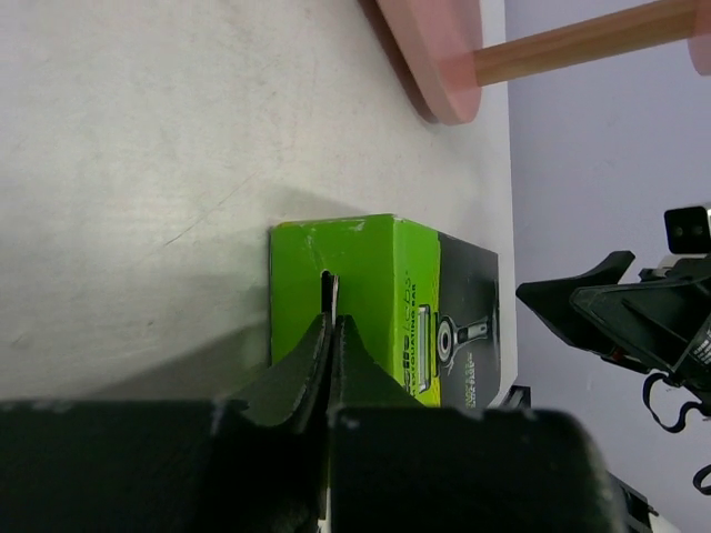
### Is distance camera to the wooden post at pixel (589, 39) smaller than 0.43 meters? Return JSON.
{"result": true}

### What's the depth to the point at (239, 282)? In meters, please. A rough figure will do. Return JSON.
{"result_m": 0.16}

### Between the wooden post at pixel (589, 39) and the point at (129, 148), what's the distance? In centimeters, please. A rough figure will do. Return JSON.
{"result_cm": 34}

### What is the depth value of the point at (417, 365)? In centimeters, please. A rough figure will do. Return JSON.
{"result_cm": 16}

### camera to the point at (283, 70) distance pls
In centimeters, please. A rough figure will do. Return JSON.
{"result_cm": 18}

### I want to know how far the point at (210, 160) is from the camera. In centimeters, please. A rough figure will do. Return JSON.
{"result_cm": 15}

